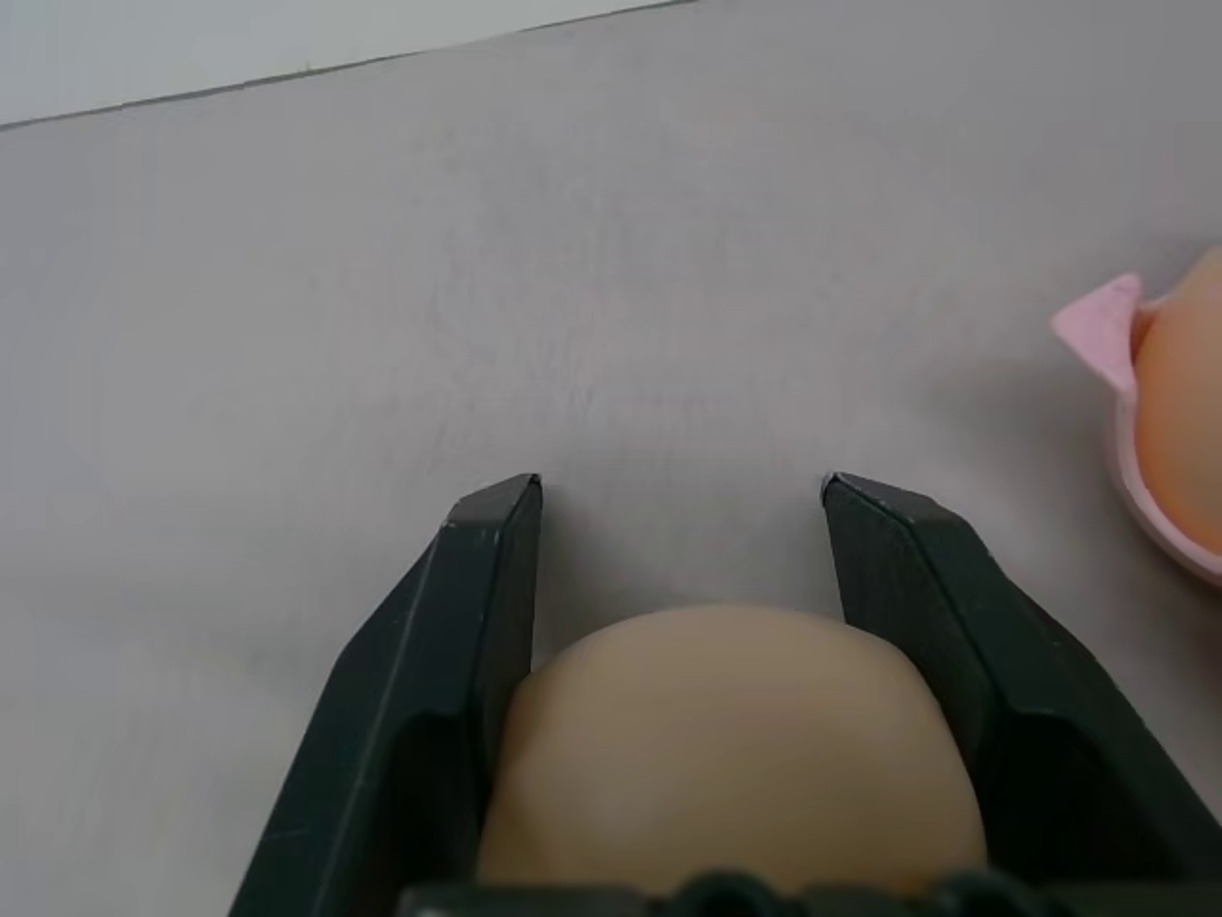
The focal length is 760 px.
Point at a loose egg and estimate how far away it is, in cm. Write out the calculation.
Pixel: (724, 744)
Edges: (503, 752), (955, 745)
Size in the image = sqrt((955 - 503)^2 + (752 - 745)^2) = 452 px
Actual size ≈ 3.9 cm
Distance = focal length * actual size / size in the image = 760 * 3.9 / 452 = 6.6 cm
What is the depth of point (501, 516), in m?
0.08
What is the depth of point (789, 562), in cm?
10.2
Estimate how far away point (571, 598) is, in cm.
10.1
